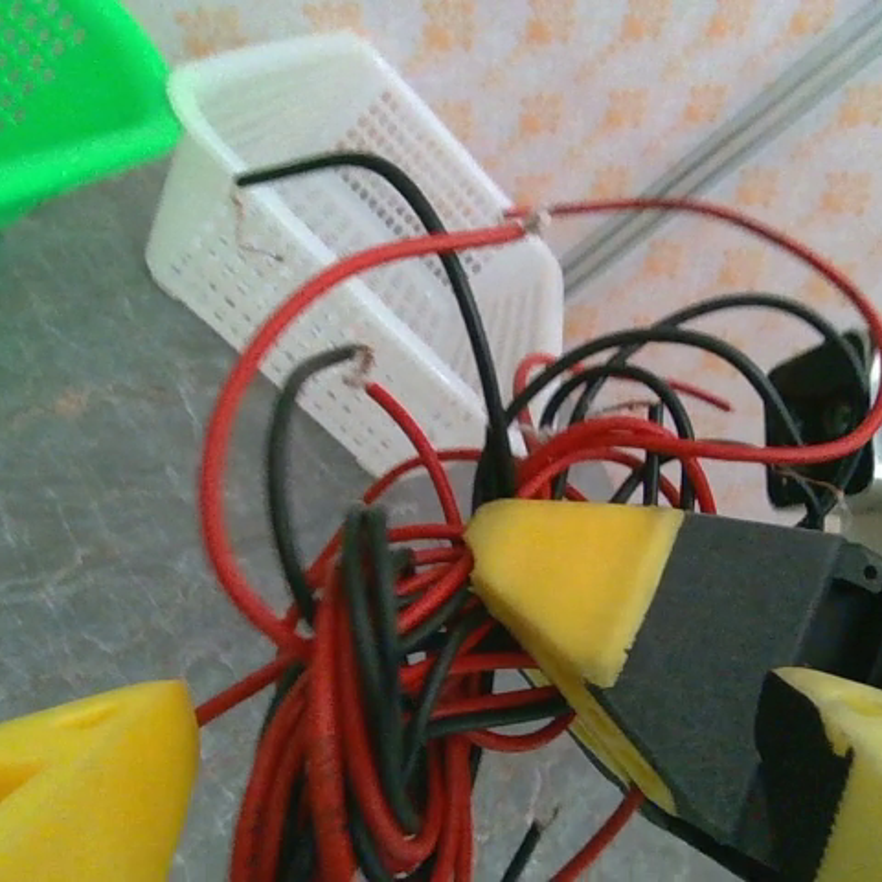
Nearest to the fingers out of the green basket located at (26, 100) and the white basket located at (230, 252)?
the white basket

